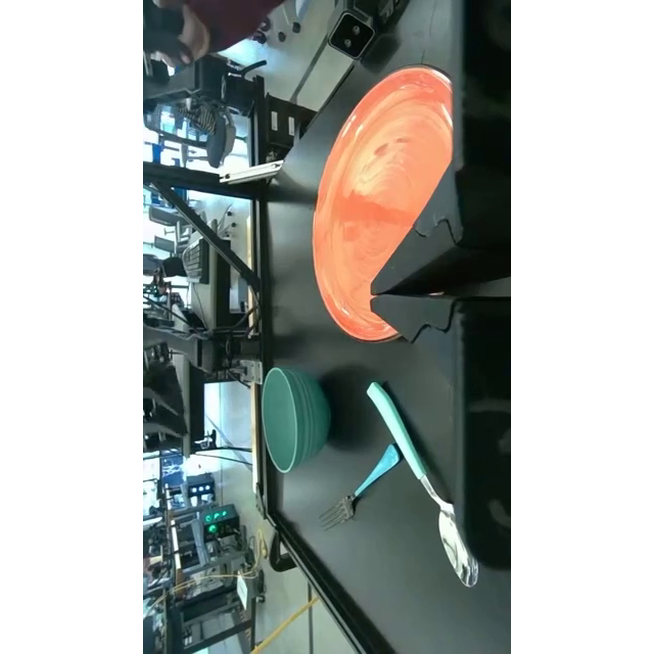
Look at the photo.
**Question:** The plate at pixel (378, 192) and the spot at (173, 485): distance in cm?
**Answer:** 594.6 centimeters

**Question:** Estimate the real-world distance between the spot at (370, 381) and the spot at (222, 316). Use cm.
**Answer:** 73.9 centimeters

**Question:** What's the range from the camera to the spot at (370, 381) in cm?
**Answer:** 40.1 centimeters

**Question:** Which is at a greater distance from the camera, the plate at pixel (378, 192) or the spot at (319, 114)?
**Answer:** the spot at (319, 114)

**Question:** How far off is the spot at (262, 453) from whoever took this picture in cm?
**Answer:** 74.9 centimeters

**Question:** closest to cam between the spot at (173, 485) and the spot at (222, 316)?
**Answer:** the spot at (222, 316)

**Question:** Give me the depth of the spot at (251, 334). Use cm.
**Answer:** 75.9 centimeters

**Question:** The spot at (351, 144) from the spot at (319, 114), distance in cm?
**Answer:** 16.1 centimeters

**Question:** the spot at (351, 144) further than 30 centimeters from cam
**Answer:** yes

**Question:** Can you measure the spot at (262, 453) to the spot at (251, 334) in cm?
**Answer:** 27.0 centimeters

